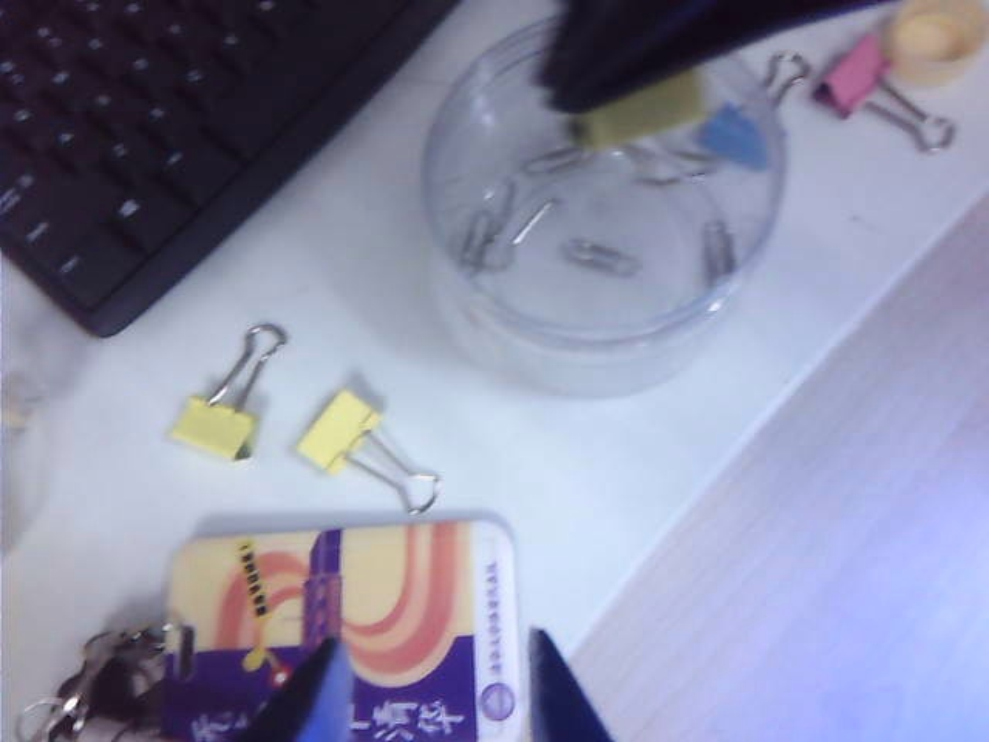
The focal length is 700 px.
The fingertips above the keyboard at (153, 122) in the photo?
no
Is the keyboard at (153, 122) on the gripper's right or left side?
left
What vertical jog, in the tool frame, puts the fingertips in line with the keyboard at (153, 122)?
up: 1.3 inches
